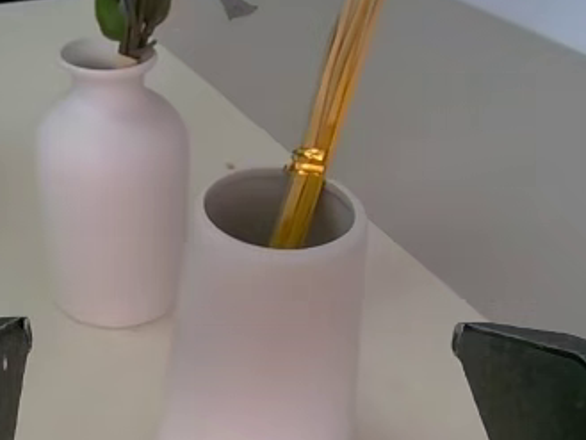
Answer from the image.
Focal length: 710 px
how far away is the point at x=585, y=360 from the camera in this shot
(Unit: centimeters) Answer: about 8 cm
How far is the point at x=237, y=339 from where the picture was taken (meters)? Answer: about 0.21 m
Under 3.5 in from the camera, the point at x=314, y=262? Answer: no
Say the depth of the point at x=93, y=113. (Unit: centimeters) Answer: about 30 cm
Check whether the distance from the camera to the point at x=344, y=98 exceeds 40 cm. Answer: no
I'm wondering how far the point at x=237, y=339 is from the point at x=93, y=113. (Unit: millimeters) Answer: about 141 mm
